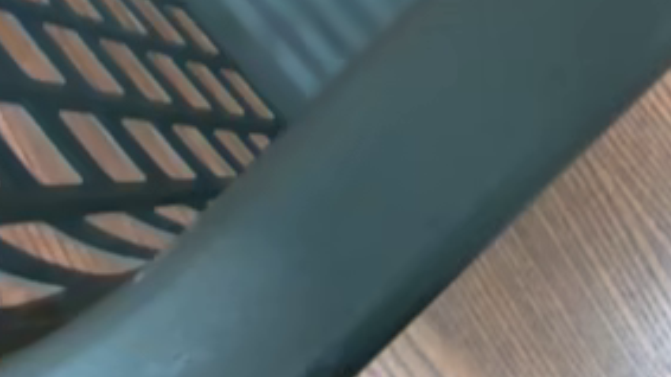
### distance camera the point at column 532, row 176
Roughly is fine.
About 3 inches.

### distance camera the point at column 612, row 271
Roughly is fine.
About 12 inches.

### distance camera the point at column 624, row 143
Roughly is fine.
About 12 inches.

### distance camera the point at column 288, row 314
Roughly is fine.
About 3 inches.

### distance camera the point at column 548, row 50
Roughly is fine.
About 3 inches.

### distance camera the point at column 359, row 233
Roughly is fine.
About 3 inches.

